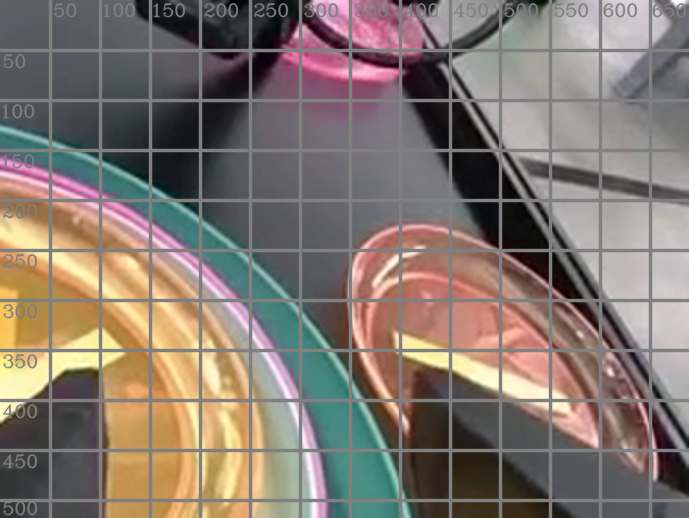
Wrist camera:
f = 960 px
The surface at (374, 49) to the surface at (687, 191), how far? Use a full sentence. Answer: The distance separating the surface at (374, 49) and the surface at (687, 191) is roughly 244.1 cm.
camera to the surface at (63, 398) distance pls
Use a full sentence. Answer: Judging by eye, the surface at (63, 398) is 9.4 cm from the camera.
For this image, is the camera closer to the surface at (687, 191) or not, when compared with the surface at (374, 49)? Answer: Nope
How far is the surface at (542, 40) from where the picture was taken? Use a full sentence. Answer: The surface at (542, 40) lies at roughly 304.0 cm from the camera.
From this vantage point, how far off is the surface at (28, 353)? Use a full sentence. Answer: In camera coordinates, the surface at (28, 353) has a depth of 27.9 cm.
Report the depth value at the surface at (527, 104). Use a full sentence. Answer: The surface at (527, 104) has a depth from the camera of 266.8 cm.
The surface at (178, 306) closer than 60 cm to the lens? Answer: Yep
